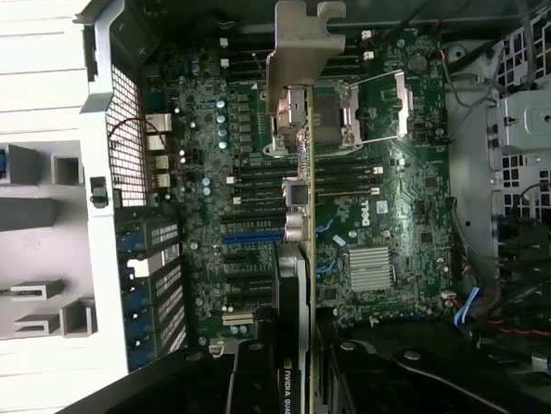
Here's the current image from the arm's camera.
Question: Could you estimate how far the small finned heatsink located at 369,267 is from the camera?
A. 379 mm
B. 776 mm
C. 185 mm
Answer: A

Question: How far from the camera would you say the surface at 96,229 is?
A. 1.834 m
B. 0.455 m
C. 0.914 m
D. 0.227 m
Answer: D

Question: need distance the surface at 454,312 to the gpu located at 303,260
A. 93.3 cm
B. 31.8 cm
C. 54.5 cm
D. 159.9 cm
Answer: B

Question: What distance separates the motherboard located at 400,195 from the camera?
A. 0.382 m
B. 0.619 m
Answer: A

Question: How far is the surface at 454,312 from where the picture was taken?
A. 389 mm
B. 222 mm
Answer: A

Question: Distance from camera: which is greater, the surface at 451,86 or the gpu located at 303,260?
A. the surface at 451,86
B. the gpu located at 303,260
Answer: A

